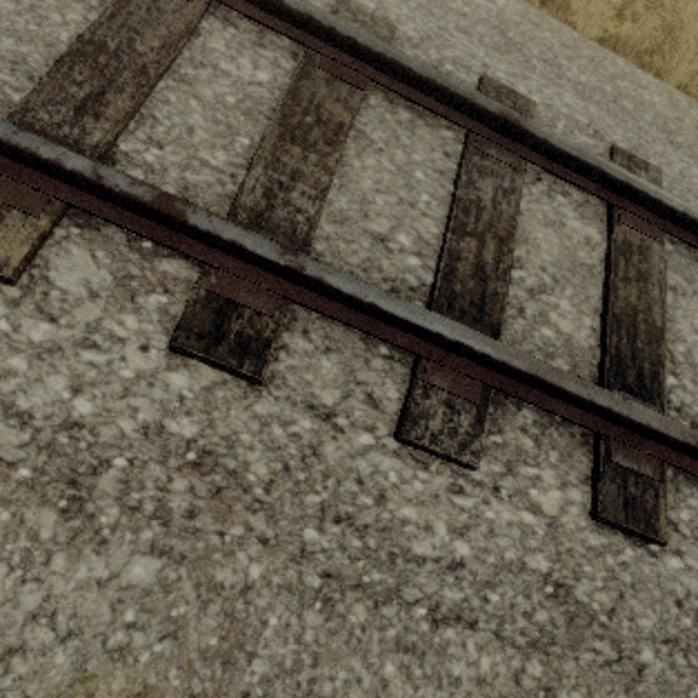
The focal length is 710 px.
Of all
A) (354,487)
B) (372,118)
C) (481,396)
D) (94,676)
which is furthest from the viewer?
(372,118)

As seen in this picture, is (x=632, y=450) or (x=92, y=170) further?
(x=632, y=450)

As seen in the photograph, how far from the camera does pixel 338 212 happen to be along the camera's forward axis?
3451 millimetres

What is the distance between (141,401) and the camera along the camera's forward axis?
2.77 metres

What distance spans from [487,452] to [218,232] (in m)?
1.50

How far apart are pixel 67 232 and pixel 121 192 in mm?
295

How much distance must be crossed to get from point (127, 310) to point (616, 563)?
235 cm

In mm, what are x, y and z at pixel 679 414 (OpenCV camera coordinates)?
(1747, 332, 3690)

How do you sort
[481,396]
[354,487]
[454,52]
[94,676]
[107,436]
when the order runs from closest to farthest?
1. [94,676]
2. [107,436]
3. [354,487]
4. [481,396]
5. [454,52]

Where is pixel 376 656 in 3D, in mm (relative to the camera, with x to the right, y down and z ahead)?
(117, 1140, 2833)

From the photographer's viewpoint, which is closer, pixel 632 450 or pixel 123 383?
pixel 123 383

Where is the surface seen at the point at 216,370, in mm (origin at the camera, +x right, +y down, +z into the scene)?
(-517, 67, 2910)

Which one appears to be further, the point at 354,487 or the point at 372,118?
the point at 372,118

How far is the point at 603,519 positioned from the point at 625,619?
1.37 ft

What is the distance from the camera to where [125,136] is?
10.5ft

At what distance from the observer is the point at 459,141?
13.0 ft

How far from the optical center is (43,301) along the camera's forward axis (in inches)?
109

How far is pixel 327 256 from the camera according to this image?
331cm

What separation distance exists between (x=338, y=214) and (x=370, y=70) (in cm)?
99

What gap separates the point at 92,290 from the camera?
286 cm

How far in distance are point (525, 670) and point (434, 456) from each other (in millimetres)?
917

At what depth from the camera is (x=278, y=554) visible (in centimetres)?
284

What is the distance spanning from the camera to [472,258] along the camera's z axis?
11.7 ft
